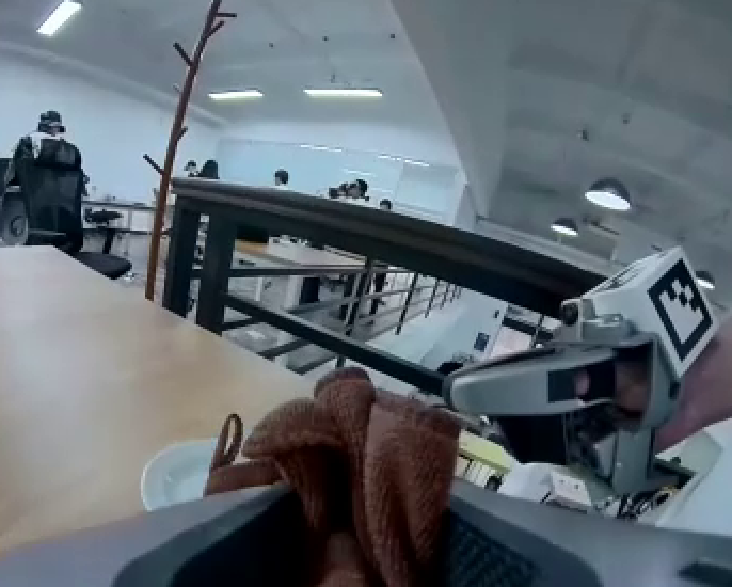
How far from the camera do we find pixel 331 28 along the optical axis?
10.481 ft

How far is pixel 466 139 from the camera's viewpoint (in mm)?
3374

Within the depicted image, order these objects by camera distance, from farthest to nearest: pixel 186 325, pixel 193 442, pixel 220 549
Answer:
pixel 186 325 > pixel 193 442 > pixel 220 549

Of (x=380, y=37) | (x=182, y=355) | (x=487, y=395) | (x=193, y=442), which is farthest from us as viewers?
(x=380, y=37)

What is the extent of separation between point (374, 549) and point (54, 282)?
82.1 centimetres

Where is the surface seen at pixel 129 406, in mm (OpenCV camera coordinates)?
(-261, 122, 291)

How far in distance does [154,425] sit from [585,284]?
1.877ft

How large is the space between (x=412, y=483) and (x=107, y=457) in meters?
0.291

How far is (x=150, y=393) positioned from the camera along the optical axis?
32.7 cm

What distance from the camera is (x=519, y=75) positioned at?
3100 mm

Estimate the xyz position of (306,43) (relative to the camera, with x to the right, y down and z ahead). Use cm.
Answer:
(-71.1, -318.0, 351.7)

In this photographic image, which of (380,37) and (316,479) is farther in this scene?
(380,37)

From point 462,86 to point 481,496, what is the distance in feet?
10.025

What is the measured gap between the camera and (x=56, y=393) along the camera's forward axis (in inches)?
10.10

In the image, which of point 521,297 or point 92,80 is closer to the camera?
point 521,297

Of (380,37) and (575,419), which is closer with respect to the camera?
(575,419)

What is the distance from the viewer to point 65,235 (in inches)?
60.24

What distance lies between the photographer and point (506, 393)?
0.169 metres

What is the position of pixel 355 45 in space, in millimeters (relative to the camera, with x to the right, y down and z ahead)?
(-96, -3023, 3434)

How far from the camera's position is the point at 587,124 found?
3.426 metres

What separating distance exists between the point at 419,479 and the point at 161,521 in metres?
0.072

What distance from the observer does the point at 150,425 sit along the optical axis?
27.6 cm

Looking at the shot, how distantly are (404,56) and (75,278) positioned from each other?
4176 millimetres
